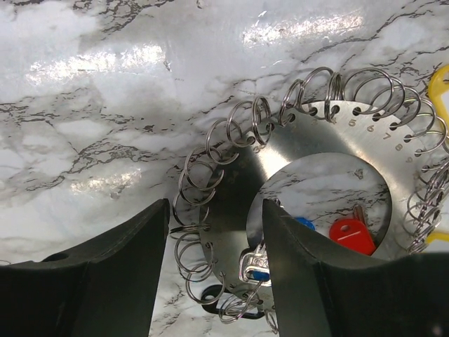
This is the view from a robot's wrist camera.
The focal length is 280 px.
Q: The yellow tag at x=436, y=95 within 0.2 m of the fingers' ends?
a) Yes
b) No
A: a)
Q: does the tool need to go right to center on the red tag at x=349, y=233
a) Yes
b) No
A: a)
